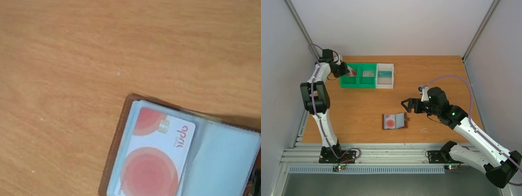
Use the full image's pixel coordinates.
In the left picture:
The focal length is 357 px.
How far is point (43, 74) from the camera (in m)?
0.443
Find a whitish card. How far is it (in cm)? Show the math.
Position in the image: (154, 160)
Endpoints: (126, 156), (182, 172)
Apparent span = sqrt((182 - 126)^2 + (172 - 156)^2) = 58 px
Physical span: about 5.3 cm
Depth = focal length * physical span / apparent span = 357 * 5.3 / 58 = 32.6 cm
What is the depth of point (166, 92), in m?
0.336
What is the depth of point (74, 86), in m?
0.408
